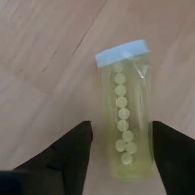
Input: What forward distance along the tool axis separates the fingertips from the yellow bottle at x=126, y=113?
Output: 0.2 in
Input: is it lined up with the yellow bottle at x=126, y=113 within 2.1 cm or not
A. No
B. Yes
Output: B. Yes
